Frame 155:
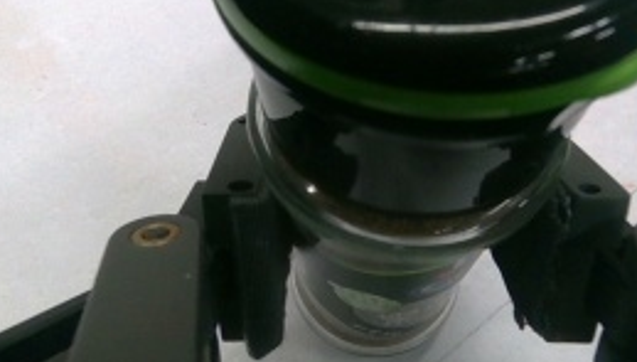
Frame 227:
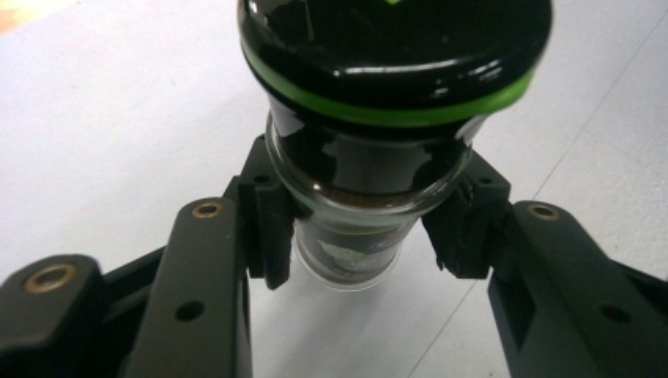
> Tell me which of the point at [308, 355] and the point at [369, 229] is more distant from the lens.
point at [308, 355]
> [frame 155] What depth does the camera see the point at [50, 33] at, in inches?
7
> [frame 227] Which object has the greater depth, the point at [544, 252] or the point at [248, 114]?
point at [248, 114]
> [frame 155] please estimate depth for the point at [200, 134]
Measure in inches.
6
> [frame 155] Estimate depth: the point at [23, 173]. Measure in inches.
6
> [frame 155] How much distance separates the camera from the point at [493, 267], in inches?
5
